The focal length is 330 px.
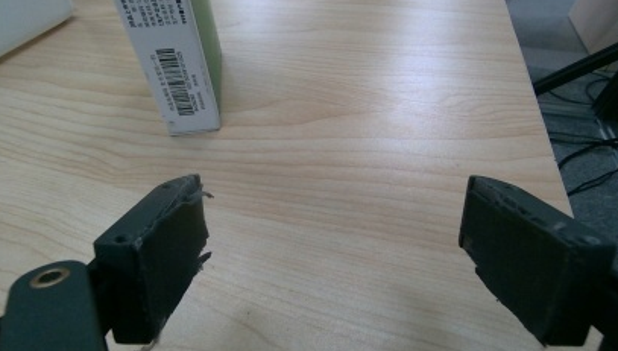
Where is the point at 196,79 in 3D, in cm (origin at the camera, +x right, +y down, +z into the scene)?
(-5.4, -4.6, 15.8)

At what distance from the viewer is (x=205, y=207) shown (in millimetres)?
146

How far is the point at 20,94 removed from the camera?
0.212 m

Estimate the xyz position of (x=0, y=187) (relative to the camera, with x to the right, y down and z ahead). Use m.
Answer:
(-0.150, 0.006, 0.158)

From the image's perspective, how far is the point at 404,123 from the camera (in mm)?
180

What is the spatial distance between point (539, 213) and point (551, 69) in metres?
1.558

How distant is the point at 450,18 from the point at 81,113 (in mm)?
276

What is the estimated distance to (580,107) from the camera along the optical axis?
112.8 cm

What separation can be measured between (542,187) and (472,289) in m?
0.065

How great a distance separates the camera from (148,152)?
0.560 ft

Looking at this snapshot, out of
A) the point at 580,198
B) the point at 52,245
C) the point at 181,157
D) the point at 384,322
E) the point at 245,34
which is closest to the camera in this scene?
the point at 384,322

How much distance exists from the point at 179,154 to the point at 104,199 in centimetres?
4.0

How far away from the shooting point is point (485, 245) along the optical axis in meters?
0.085

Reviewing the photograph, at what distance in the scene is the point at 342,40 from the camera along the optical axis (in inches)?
9.71

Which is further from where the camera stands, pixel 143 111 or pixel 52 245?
pixel 143 111

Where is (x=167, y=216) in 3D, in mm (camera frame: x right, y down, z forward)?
(-31, 9, 73)

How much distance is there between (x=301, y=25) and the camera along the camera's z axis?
26.6 centimetres

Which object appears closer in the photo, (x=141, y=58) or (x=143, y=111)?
(x=141, y=58)

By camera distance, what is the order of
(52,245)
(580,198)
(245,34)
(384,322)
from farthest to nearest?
1. (580,198)
2. (245,34)
3. (52,245)
4. (384,322)

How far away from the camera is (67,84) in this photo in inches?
8.59

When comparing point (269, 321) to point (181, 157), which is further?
point (181, 157)

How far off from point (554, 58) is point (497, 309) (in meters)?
1.618

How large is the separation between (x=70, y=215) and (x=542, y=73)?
155.1 centimetres
